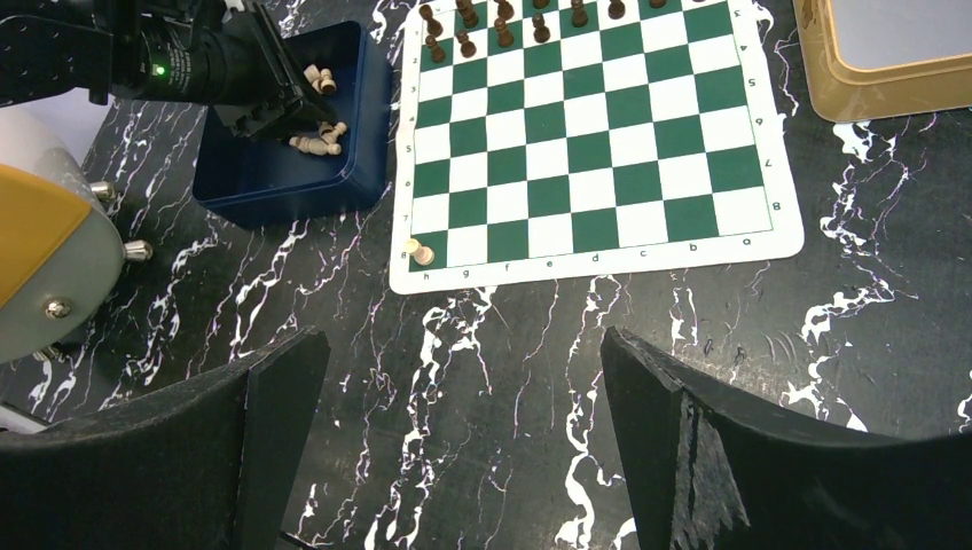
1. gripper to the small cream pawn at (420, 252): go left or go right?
left
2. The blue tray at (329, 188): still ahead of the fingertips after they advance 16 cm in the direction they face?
yes
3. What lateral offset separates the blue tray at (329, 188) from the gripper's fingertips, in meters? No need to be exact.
0.13 m left
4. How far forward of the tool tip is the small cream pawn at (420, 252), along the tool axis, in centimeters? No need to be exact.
21 cm
